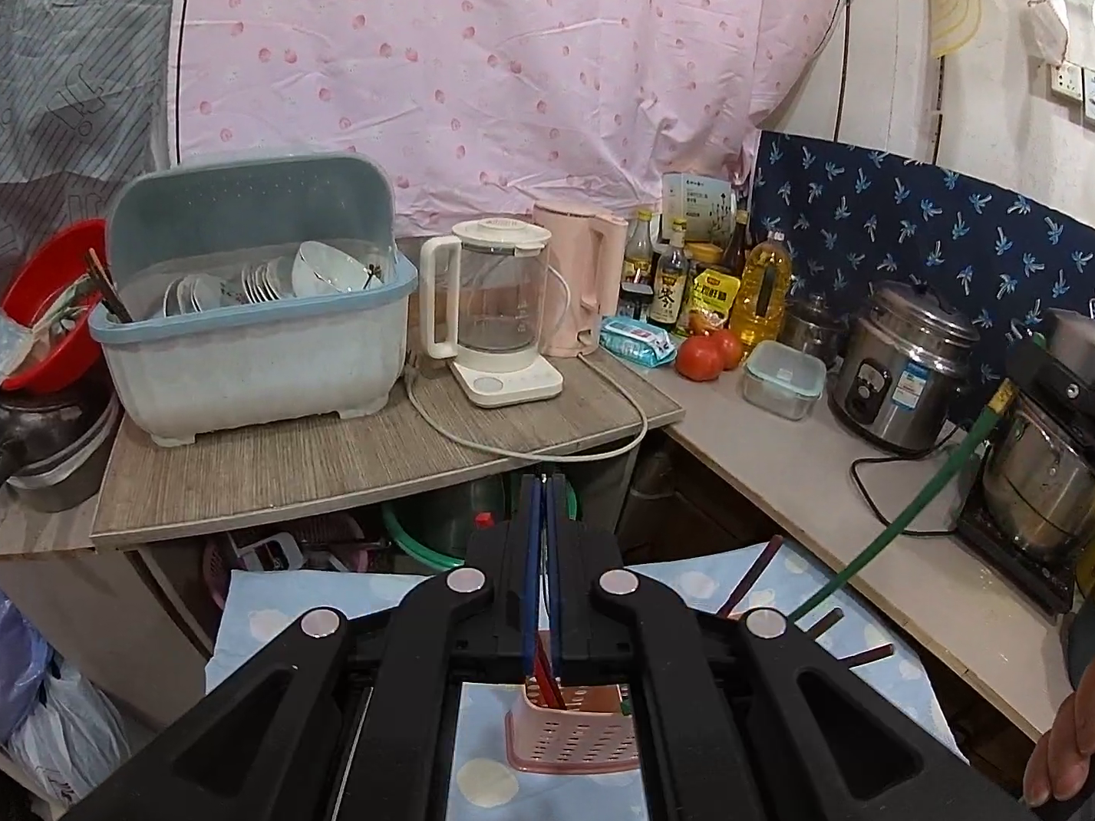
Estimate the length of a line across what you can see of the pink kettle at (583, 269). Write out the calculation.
Physical size ≈ 24.5 cm
Opposite edges: (579, 202), (588, 349)
Apparent size = √((588 - 579)² + (349 - 202)²) = 147 px
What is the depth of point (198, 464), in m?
0.437
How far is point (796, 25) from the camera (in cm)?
82.3
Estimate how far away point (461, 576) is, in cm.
7.8
